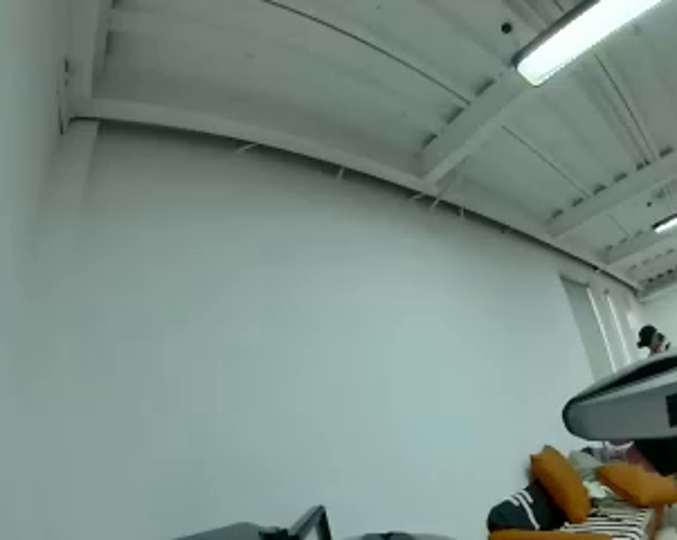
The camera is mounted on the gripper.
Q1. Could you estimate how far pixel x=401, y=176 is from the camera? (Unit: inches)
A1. 89.7 in.

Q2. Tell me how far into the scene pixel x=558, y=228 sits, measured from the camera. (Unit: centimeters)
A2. 333.3 cm.

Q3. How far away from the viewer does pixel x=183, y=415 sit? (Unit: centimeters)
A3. 106.2 cm.

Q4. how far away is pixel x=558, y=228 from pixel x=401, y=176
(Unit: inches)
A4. 86.5 in.

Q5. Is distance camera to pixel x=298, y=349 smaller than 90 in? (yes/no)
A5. Yes.

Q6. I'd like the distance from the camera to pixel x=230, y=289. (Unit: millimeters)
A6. 1429 mm.

